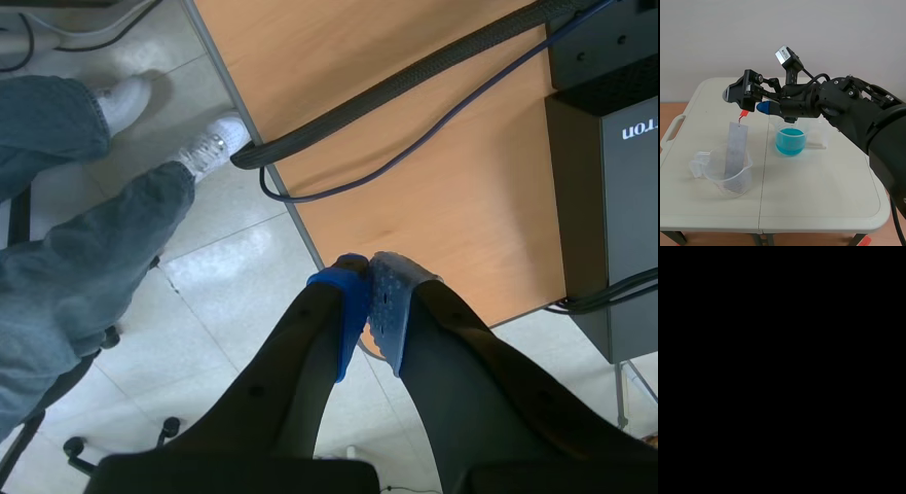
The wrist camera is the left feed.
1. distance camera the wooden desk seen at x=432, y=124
33.4 cm
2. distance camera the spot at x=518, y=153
34.8 cm
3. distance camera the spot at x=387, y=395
152.9 cm
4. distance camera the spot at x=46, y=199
109.8 cm
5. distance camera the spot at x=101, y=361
140.8 cm
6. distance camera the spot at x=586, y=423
6.2 cm
